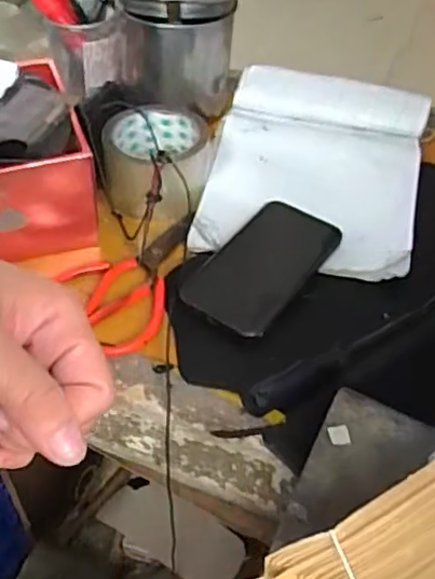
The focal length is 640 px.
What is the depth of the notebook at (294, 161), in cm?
62.7
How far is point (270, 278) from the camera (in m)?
0.537
